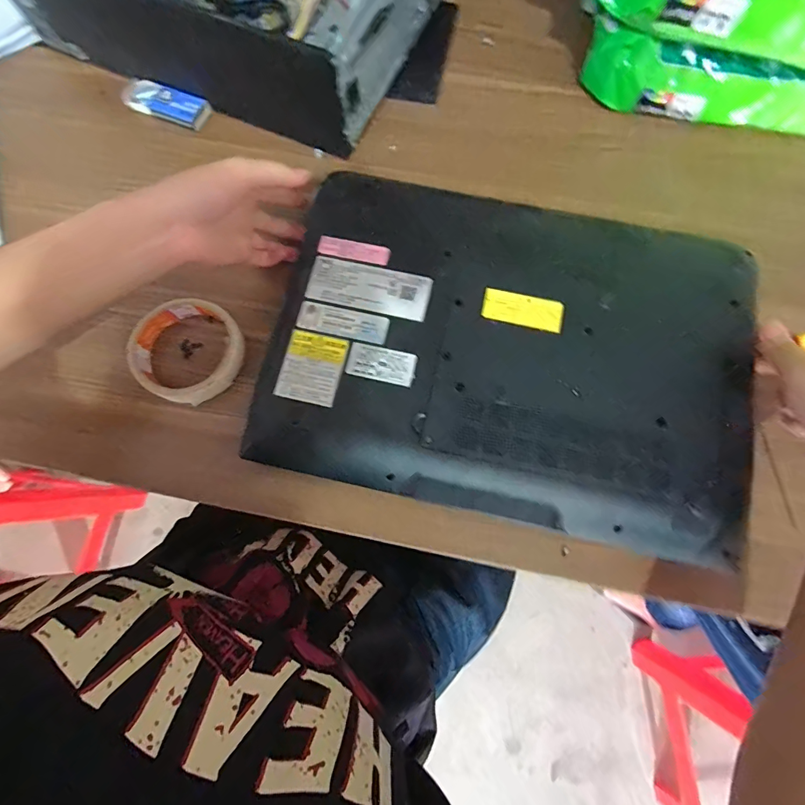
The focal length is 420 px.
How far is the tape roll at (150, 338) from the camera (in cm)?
36.1
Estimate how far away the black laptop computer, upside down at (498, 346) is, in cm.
34.0
